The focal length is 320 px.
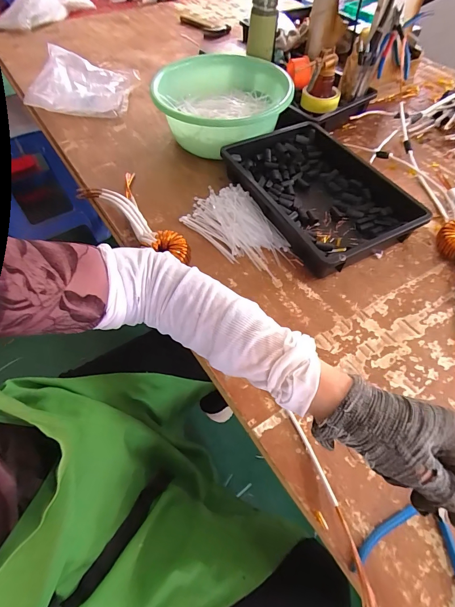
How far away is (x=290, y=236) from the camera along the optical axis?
57.5 centimetres

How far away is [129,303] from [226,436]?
35.24 inches

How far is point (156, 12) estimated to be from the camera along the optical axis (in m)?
1.24

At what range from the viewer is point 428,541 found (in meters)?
0.36

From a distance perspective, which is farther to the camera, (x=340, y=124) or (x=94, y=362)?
(x=340, y=124)

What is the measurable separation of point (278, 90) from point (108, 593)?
973 mm

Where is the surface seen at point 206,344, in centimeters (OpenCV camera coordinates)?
(-1.9, 3.8, 30.4)

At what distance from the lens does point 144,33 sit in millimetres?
1134

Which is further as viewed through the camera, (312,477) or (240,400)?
(240,400)

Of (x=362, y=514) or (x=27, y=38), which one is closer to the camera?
(x=362, y=514)

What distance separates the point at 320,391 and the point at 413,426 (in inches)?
2.59

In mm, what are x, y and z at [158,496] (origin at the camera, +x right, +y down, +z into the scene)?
(-111, 308, 517)

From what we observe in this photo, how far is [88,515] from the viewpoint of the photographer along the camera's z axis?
408 millimetres

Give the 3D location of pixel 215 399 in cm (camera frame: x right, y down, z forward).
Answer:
(-3.5, 27.8, 93.5)

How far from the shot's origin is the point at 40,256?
9.89 inches

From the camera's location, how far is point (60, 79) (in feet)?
2.73

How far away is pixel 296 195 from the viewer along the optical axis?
2.208ft

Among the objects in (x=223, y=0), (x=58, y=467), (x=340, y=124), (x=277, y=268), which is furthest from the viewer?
(x=223, y=0)

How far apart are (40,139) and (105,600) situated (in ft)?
4.34

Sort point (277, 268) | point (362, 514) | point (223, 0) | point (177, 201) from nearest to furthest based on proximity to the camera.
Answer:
point (362, 514)
point (277, 268)
point (177, 201)
point (223, 0)

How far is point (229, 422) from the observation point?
108.8 centimetres

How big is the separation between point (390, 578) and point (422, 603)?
3.4 cm

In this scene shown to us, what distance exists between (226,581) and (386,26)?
1183mm
